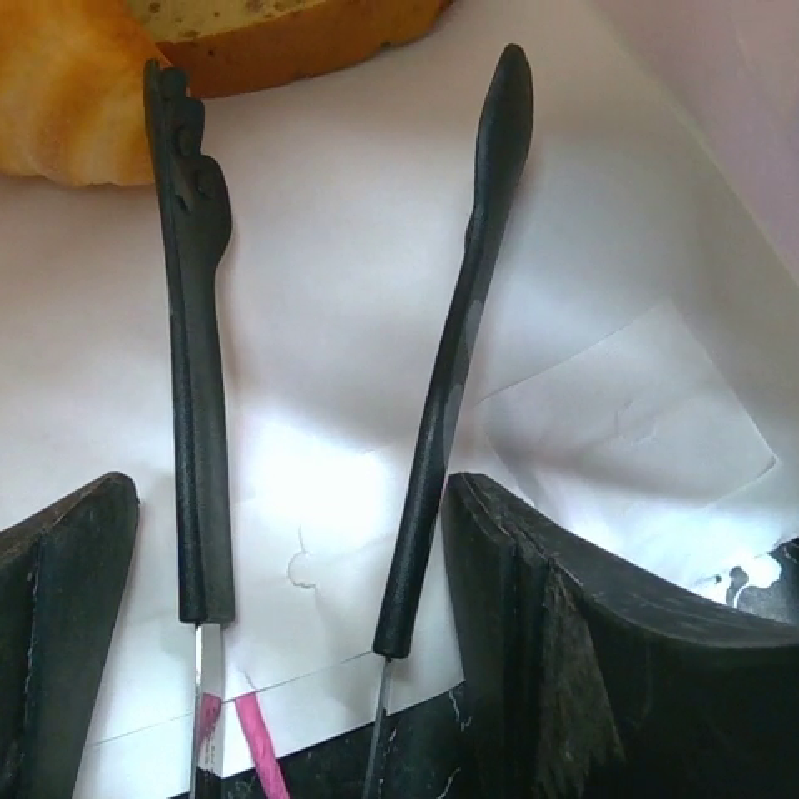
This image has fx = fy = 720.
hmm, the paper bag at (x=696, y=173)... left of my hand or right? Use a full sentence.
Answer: To reach the paper bag at (x=696, y=173), the hand has to go right.
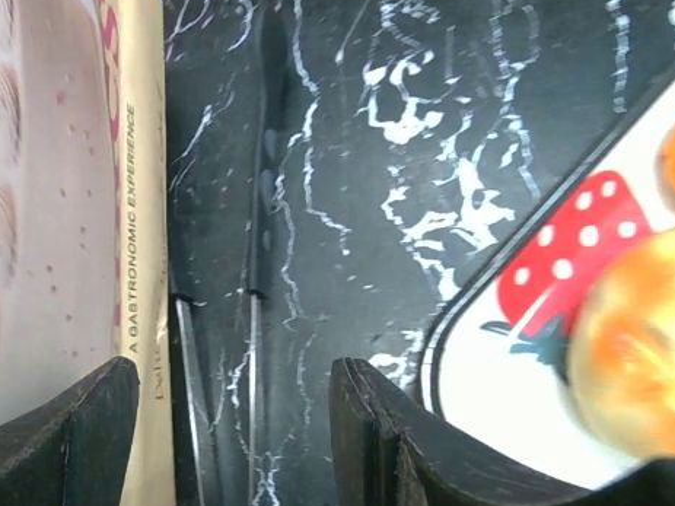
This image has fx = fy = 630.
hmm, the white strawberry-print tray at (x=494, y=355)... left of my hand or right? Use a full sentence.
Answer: To reach the white strawberry-print tray, the hand has to go right.
